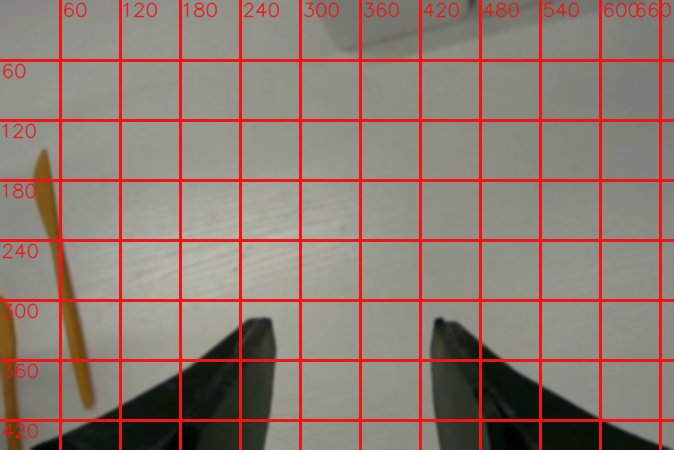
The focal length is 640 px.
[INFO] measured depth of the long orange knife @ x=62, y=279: 433 mm.
